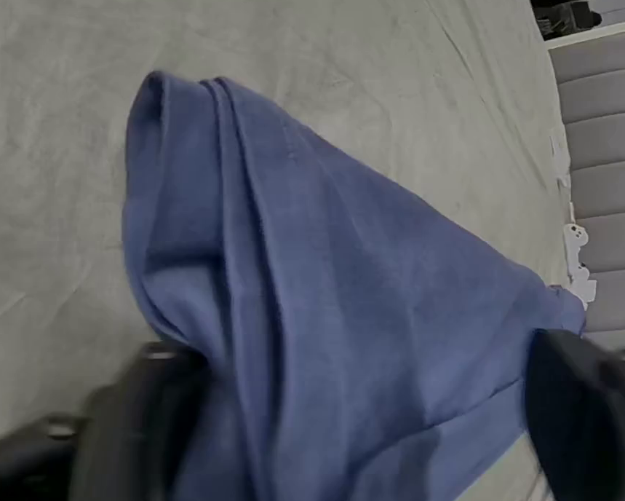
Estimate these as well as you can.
From the camera, how far is point column 561, row 25 in inches?
134.7

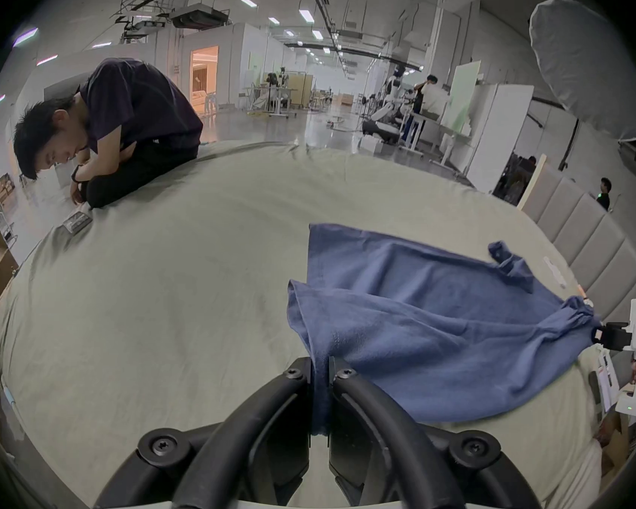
From the camera, how far is point column 471, row 161 in inches?
103.9

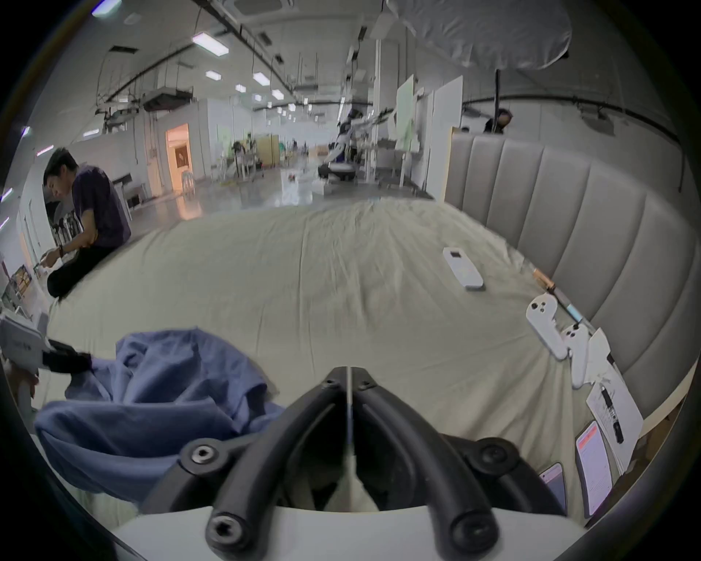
From the camera, how far is point column 434, row 120 in inches?
89.2

